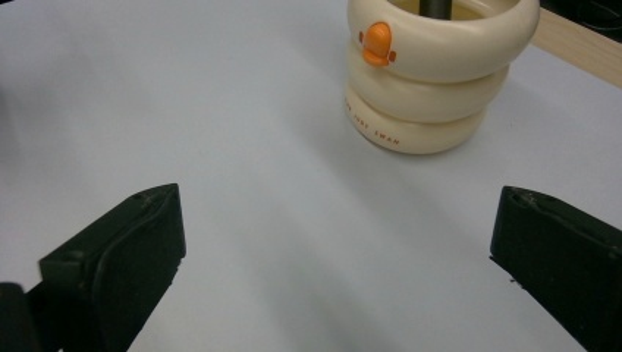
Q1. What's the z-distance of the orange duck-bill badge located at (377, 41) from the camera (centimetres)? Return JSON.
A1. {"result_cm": 16.2}

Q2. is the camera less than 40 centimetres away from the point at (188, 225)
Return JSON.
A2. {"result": true}

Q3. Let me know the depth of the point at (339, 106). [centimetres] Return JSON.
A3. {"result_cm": 25.9}

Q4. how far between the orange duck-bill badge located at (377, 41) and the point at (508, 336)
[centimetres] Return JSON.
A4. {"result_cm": 16.8}

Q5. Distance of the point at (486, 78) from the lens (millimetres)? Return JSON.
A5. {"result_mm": 173}

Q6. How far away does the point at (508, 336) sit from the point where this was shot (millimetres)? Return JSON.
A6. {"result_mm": 165}

